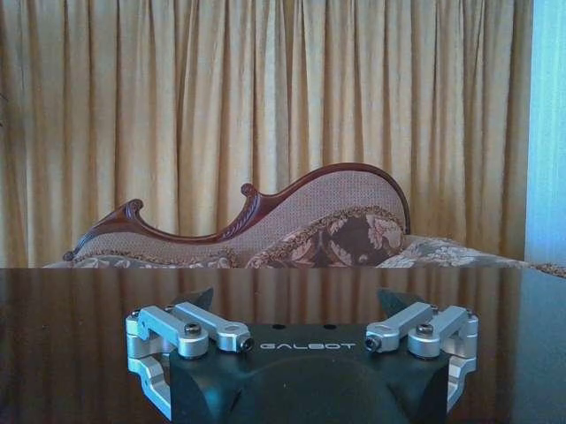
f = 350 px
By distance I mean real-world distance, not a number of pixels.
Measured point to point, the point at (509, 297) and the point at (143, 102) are 228 cm apart.
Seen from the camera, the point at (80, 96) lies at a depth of 218 cm.
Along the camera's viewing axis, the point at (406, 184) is 228 cm out.
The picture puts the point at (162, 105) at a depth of 220 cm.
